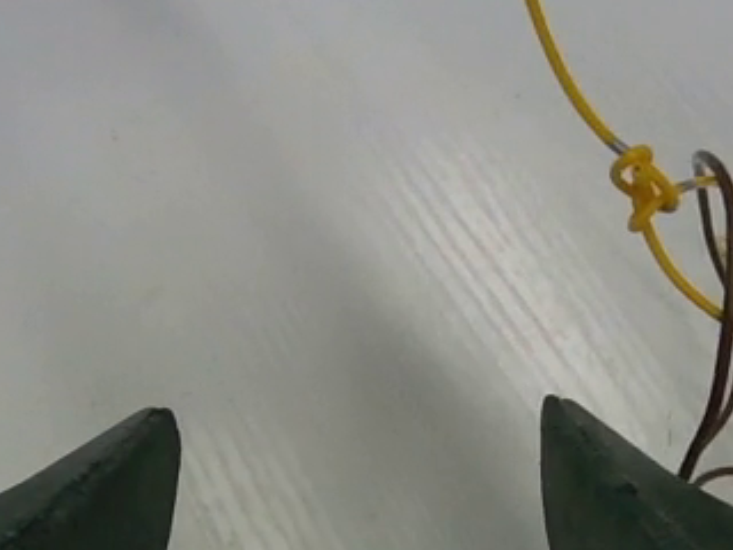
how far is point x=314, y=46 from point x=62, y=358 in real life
11.9 cm
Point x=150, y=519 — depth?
13.1 cm
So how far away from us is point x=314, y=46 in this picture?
27.6 cm
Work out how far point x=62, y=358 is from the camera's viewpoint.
26.4 cm
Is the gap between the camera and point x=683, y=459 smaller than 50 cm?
yes
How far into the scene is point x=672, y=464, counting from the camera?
20.8 cm
